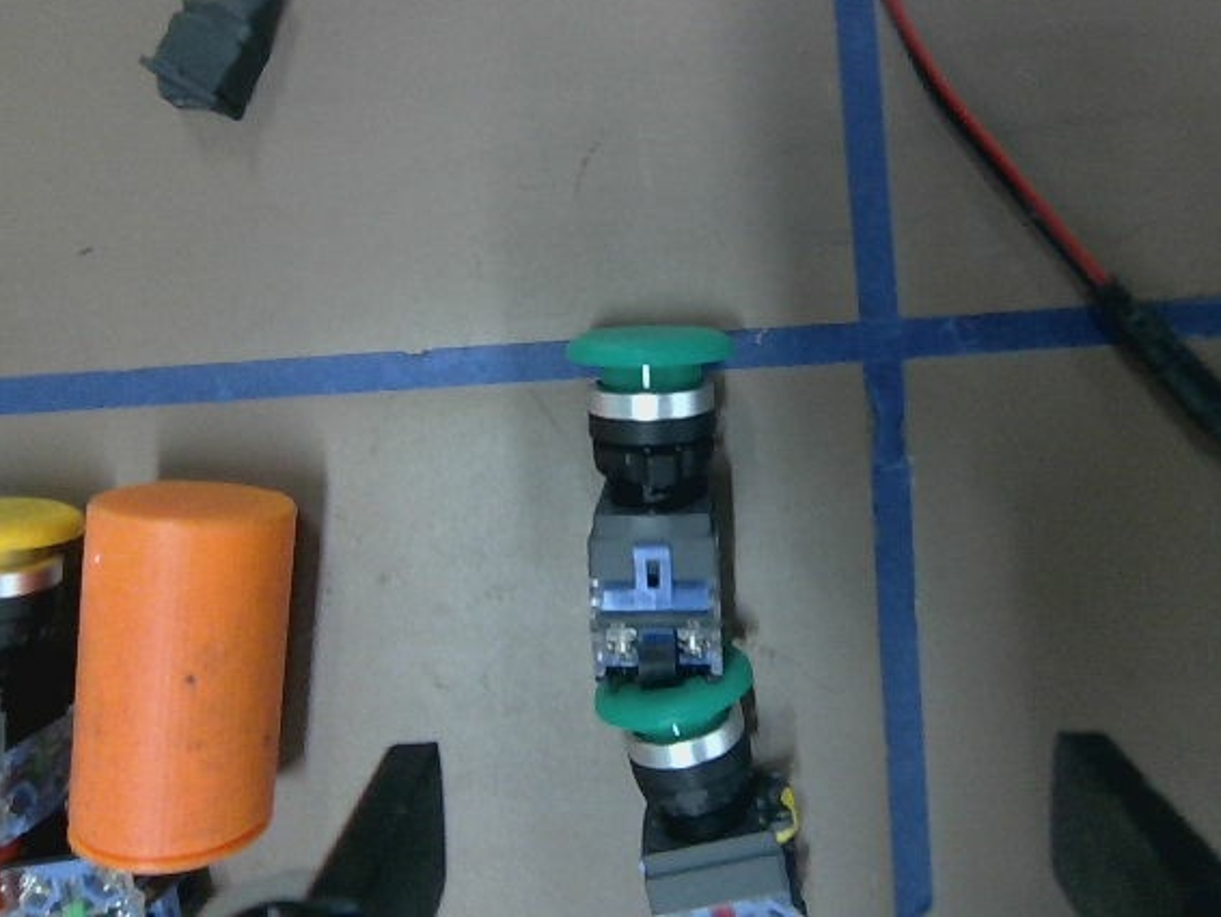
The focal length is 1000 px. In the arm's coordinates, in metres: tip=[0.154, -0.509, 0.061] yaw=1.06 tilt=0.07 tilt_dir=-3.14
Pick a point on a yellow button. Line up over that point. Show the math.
Yellow button: pixel (1, 523)
Spot straight below the gripper: (729, 635)
Offset right in the picture ~ -0.175 m
Offset up in the picture ~ 0.029 m
Picture right, in the arm's axes = (cos(yaw), sin(yaw)) = (cos(1.06), sin(1.06)) = (0.489, 0.872)
Picture up, in the arm's axes = (-sin(yaw), cos(yaw)) = (-0.872, 0.489)
Move = offset right * picture right + offset up * picture up = -0.175 * (0.489, 0.872) + 0.029 * (-0.872, 0.489) = (-0.111, -0.138) m
New position = tip + move = (0.154, -0.509) + (-0.111, -0.138) = (0.043, -0.647) m
Distance to move = sqrt((-0.111)**2 + (-0.138)**2) = 0.177 m
Already lined up (within 0.02 m)? 0.177 >= 0.02, so no
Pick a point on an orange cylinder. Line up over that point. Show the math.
Orange cylinder: pixel (188, 559)
Spot straight below the gripper: (729, 635)
Offset right in the picture ~ -0.118 m
Offset up in the picture ~ 0.023 m
Picture right, in the arm's axes = (cos(yaw), sin(yaw)) = (cos(1.06), sin(1.06)) = (0.489, 0.872)
Picture up, in the arm's axes = (-sin(yaw), cos(yaw)) = (-0.872, 0.489)
Move = offset right * picture right + offset up * picture up = -0.118 * (0.489, 0.872) + 0.023 * (-0.872, 0.489) = (-0.078, -0.092) m
New position = tip + move = (0.154, -0.509) + (-0.078, -0.092) = (0.076, -0.601) m
Distance to move = sqrt((-0.078)**2 + (-0.092)**2) = 0.121 m
Already lined up (within 0.02 m)? 0.121 >= 0.02, so no
